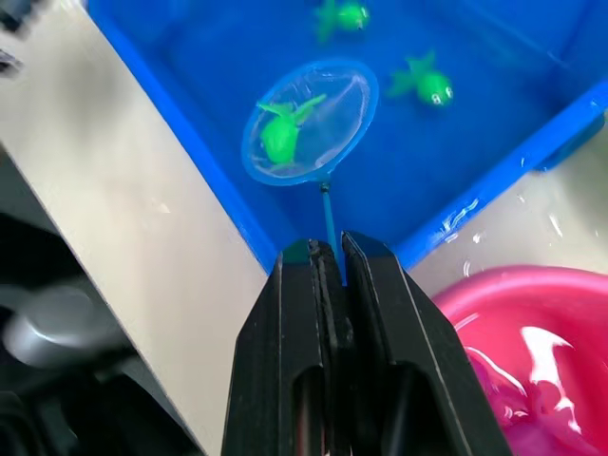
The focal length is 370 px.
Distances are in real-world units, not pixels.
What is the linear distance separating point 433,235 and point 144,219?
241 mm

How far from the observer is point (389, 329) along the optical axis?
0.059m

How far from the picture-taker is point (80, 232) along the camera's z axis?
0.328 metres

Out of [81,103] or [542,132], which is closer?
[542,132]

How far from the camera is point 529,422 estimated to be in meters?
0.176

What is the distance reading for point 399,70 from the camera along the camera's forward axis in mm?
232

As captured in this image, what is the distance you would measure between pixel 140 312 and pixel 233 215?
0.162 meters

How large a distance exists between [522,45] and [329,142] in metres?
0.133

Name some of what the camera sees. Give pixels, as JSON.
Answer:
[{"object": "small blue-rimmed mesh net", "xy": [308, 122]}]

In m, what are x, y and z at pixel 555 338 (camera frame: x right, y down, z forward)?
(0.125, 0.056, 0.182)

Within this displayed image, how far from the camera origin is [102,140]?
1.140ft

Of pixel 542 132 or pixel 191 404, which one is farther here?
pixel 191 404

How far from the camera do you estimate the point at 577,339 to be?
17.4 centimetres

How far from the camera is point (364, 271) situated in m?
0.069

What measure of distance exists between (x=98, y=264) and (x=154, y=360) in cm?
10.1

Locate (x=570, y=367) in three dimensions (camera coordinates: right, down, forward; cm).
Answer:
(13.0, 6.8, 17.7)

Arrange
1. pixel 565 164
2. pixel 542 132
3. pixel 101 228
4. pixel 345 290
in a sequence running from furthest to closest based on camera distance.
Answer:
pixel 101 228, pixel 565 164, pixel 542 132, pixel 345 290

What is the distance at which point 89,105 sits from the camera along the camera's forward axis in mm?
364
